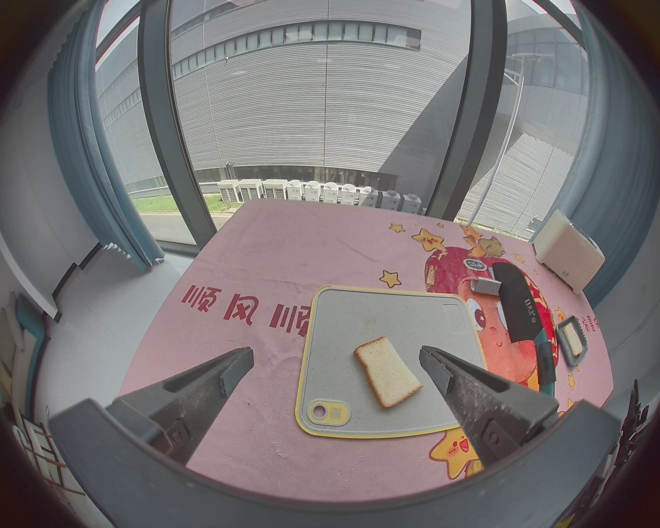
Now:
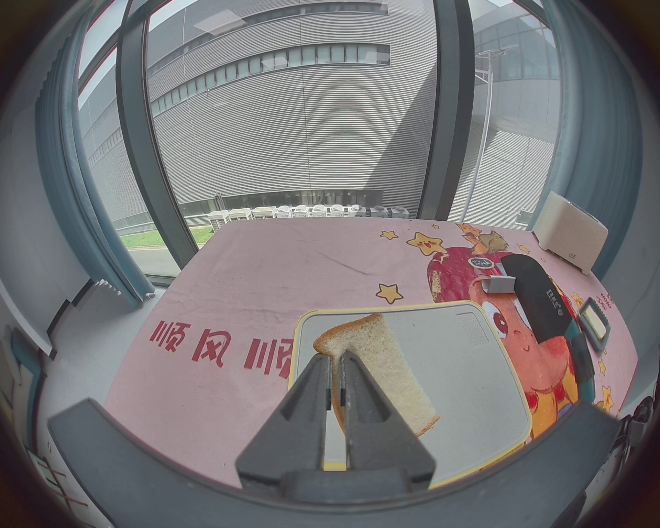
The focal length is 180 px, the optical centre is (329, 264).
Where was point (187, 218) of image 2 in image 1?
[199, 186]
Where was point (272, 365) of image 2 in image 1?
[293, 326]
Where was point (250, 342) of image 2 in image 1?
[274, 307]
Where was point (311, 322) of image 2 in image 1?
[325, 295]
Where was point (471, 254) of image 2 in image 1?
[467, 256]
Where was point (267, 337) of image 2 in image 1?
[289, 303]
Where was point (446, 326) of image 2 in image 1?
[432, 312]
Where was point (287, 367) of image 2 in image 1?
[305, 328]
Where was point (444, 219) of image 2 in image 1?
[453, 215]
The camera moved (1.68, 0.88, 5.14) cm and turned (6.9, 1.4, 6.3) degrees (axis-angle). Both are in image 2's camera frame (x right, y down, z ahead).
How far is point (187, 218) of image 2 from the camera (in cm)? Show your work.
Match in image 1: (199, 186)
Lens distortion: too large to triangulate
Estimated depth ~ 93.4 cm
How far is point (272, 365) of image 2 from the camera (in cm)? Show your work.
Match in image 1: (293, 326)
Lens distortion: too large to triangulate
Estimated depth ~ 17.3 cm
